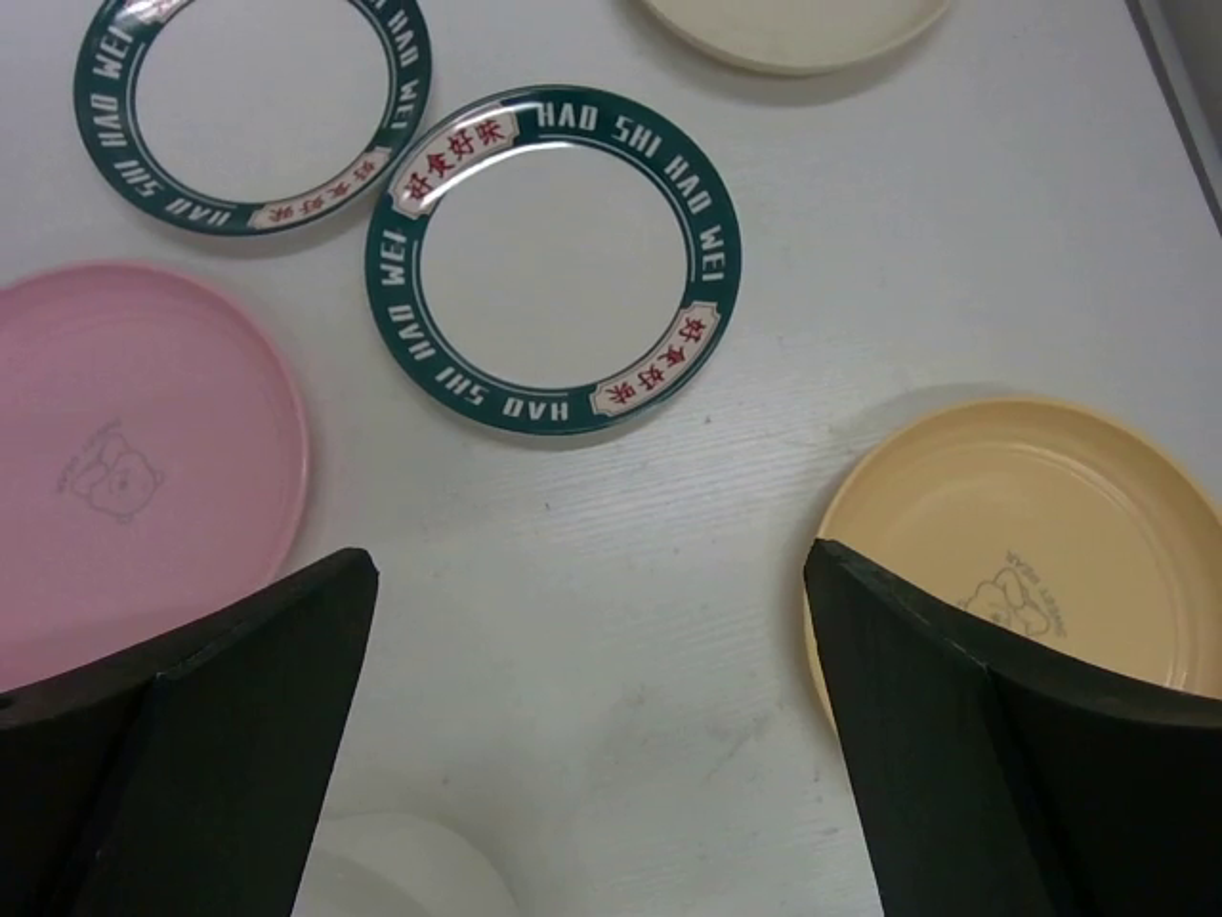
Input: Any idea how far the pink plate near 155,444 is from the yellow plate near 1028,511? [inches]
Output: 16.2
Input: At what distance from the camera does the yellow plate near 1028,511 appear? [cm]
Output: 35.1
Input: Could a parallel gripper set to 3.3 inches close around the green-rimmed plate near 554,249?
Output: no
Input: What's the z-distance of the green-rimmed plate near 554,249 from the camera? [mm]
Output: 374
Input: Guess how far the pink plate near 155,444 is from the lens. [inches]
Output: 13.9
